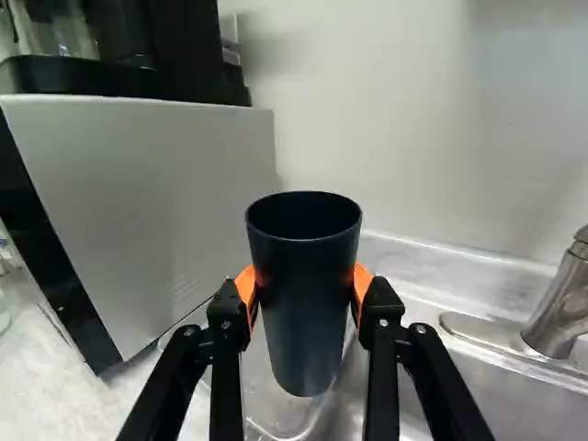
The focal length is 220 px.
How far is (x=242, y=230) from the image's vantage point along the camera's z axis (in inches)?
15.95

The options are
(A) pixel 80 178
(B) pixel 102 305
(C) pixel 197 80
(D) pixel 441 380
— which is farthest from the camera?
(C) pixel 197 80

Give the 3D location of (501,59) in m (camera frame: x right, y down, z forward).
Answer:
(0.277, -0.237, 0.295)

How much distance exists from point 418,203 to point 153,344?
500 mm

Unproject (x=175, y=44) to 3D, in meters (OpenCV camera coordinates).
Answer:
(-0.162, -0.233, 0.271)

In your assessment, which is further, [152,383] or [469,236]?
[469,236]

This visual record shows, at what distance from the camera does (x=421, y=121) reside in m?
0.37

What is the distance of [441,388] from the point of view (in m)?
0.09

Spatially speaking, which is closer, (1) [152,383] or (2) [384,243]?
(1) [152,383]

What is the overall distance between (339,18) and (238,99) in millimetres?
221

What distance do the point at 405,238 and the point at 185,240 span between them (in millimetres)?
390

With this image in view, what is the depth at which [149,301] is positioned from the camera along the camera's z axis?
0.28m

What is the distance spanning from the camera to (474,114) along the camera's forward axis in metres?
0.33

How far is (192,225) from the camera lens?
311mm

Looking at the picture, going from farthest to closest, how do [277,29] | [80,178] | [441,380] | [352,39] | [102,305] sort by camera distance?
[277,29]
[352,39]
[102,305]
[80,178]
[441,380]

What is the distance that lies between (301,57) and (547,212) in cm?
49.6

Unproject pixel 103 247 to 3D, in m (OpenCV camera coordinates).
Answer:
(-0.207, 0.020, 0.225)

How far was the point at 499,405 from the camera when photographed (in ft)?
1.01

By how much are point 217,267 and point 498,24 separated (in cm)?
54.5

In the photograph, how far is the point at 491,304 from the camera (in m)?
0.39

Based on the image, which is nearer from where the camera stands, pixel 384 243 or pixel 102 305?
pixel 102 305

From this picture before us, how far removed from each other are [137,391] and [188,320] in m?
0.10

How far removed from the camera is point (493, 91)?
12.25 inches
